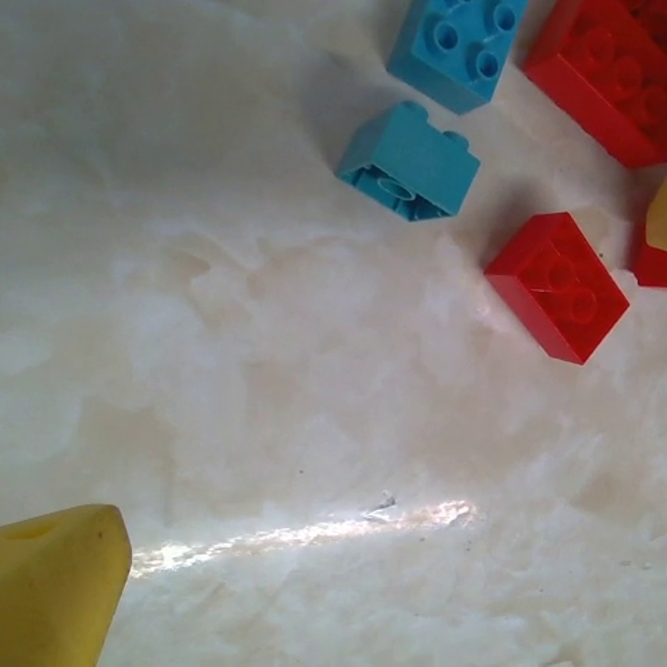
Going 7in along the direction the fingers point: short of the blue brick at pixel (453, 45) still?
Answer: No
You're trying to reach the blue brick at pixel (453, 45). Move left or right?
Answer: Confirmed: right.
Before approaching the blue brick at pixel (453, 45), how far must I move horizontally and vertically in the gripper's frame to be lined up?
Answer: Move 0.6in right and 3.1in up.
